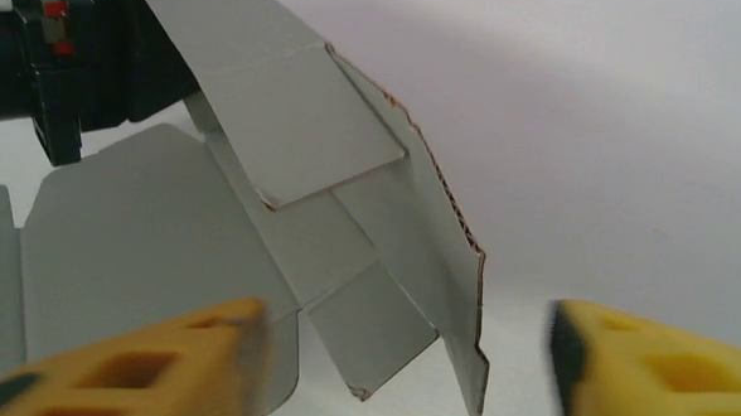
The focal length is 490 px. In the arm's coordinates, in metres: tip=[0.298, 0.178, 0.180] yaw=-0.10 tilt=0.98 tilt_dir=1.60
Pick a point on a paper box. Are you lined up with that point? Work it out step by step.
Paper box: at (323, 148)
Going straight down, the gripper lands at: (477, 382)
Gap right in the image ≈ -0.032 m
Gap up in the image ≈ 0.056 m
Image right, in the arm's axes = (cos(yaw), sin(yaw)) = (cos(-0.10), sin(-0.10)) = (0.995, -0.100)
Image up, in the arm's axes = (-sin(yaw), cos(yaw)) = (0.100, 0.995)
Move = gap right × image right + gap up × image up = -0.032 × (0.995, -0.100) + 0.056 × (0.100, 0.995) = (-0.026, 0.059) m
New position = tip + move = (0.298, 0.178) + (-0.026, 0.059) = (0.272, 0.237) m
Length of the move = √((-0.026)² + 0.059²) = 0.064 m
Lined up (within 0.02 m)? 0.064 ≥ 0.02, so no
